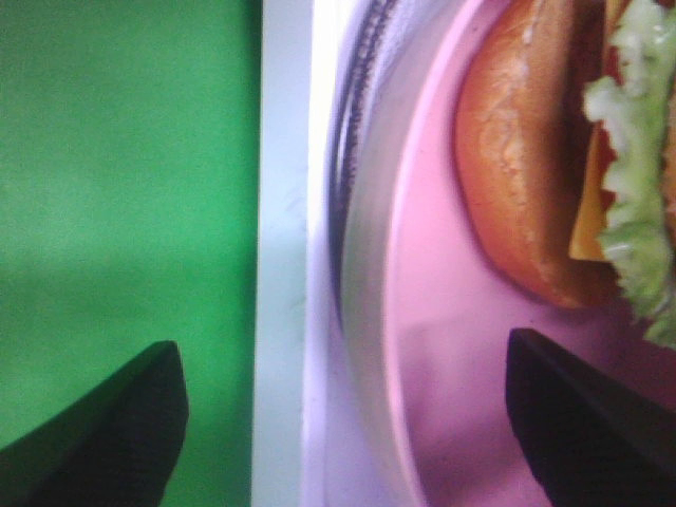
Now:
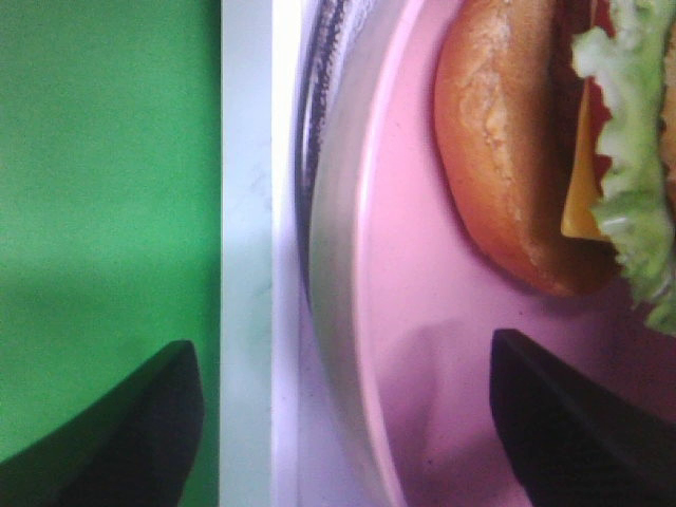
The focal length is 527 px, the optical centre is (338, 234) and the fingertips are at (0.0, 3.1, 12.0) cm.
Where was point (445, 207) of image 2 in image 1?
[464, 227]
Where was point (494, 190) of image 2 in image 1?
[510, 214]
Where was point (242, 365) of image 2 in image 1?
[276, 367]
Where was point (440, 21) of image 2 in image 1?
[465, 54]
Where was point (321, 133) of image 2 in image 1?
[355, 161]
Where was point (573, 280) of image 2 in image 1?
[581, 295]
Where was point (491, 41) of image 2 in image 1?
[510, 80]
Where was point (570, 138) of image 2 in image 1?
[580, 172]
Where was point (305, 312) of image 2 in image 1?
[335, 324]
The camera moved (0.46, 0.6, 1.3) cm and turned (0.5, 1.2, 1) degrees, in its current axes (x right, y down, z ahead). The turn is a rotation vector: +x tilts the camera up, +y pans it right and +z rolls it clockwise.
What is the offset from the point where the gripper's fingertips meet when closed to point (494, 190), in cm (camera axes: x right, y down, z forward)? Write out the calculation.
Same point in image 1: (510, 214)
Lens distortion: small
With the camera's turn undone = (510, 214) rotated by (-0.5, -1.2, -1) degrees = (497, 216)
Disparity in y = 216 - 190 = 26 px
Pixels from centre = 216 - 234 = -18 px
Depth = (focal length * move down - pixels from centre * move ahead) / disparity = (527 * 0.6 - (-18) * 1.3) / 26 = (316.2 - (-23.4)) / 26 = 339.6 / 26 = 13.1 cm
Right of the camera = (x - centre x) * depth / focal length = (494 - 338) * 13.1 / 527 = 3.9 cm
Down from the camera = (y - centre y) * depth / focal length = (190 - 234) * 13.1 / 527 = -1.1 cm
From the fingertips = (right, down, depth) - fingertips = (3.9, -1.1, 13.1) - (0.0, 3.1, 12.0) = (3.9, -4.2, 1.1) cm
Is that point where the fingertips would close? no
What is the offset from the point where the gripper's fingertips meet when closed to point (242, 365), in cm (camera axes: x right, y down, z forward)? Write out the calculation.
Same point in image 1: (276, 367)
Lens distortion: small
With the camera's turn undone = (276, 367) rotated by (-0.5, -1.2, -1) degrees = (267, 373)
Disparity in x = 267 - 242 = 25 px
Pixels from centre = 267 - 338 = -71 px
Depth = (focal length * move right - pixels from centre * move ahead) / disparity = (527 * 0.46 - (-71) * 1.3) / 25 = (242.42 - (-92.3)) / 25 = 334.72 / 25 = 13.4 cm
Right of the camera = (x - centre x) * depth / focal length = (242 - 338) * 13.4 / 527 = -2.4 cm
Down from the camera = (y - centre y) * depth / focal length = (365 - 234) * 13.4 / 527 = 3.3 cm
From the fingertips = (right, down, depth) - fingertips = (-2.4, 3.3, 13.4) - (0.0, 3.1, 12.0) = (-2.4, 0.2, 1.4) cm
Is that point where the fingertips would close? maybe
